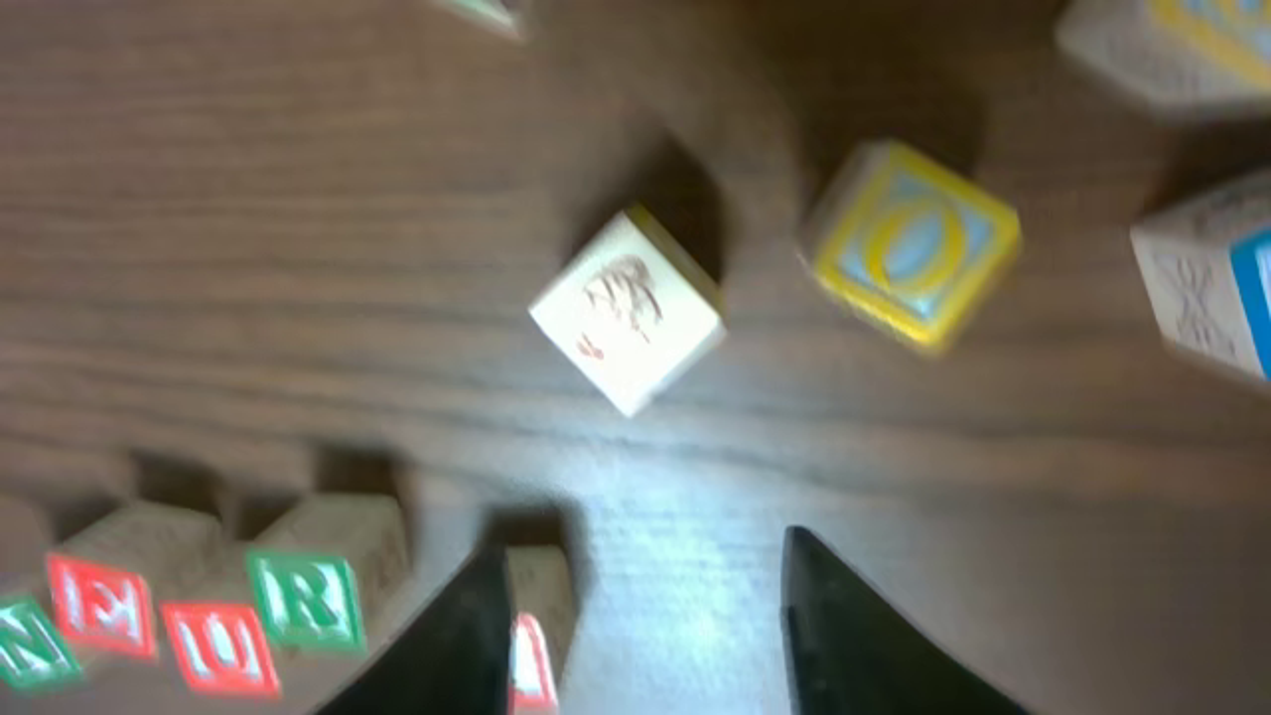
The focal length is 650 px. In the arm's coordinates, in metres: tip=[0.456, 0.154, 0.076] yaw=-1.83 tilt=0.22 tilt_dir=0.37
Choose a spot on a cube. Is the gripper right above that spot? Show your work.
Cube: at (628, 310)
Spot straight below the gripper: (671, 410)
Offset right in the image ≈ -0.007 m
Offset up in the image ≈ 0.032 m
Image right, in the arm's axes = (cos(yaw), sin(yaw)) = (cos(-1.83), sin(-1.83)) = (-0.256, -0.967)
Image up, in the arm's axes = (-sin(yaw), cos(yaw)) = (0.967, -0.256)
Move = offset right * image right + offset up * image up = -0.007 * (-0.256, -0.967) + 0.032 * (0.967, -0.256) = (0.033, -0.001) m
Target = tip + move = (0.456, 0.154) + (0.033, -0.001) = (0.489, 0.153) m
Distance to move = sqrt(0.033^2 + (-0.001)^2) = 0.033 m
Lined up (within 0.02 m)? 0.033 >= 0.02, so no
